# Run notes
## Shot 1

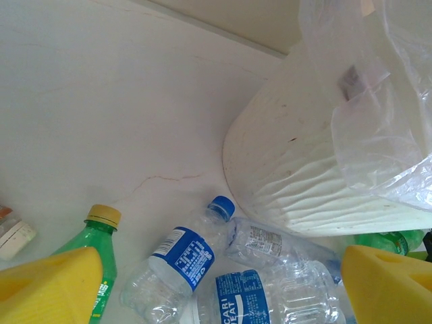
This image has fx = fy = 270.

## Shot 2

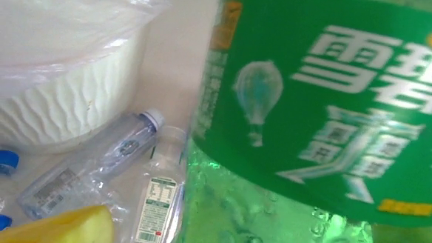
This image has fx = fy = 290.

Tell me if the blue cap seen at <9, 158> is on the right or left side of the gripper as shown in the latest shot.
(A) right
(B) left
B
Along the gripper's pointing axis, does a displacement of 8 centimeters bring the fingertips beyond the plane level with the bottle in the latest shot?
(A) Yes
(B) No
B
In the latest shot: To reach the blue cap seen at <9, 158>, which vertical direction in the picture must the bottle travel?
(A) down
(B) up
B
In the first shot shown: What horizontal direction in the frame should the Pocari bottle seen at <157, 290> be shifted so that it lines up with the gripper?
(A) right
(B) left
A
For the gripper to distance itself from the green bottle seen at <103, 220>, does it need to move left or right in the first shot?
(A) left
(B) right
B
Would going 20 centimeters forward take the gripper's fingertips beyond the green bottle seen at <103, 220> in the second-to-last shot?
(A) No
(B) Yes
B
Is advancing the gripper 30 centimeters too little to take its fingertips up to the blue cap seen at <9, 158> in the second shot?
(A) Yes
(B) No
B
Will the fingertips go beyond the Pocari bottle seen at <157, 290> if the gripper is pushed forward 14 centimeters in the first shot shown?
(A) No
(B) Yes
B
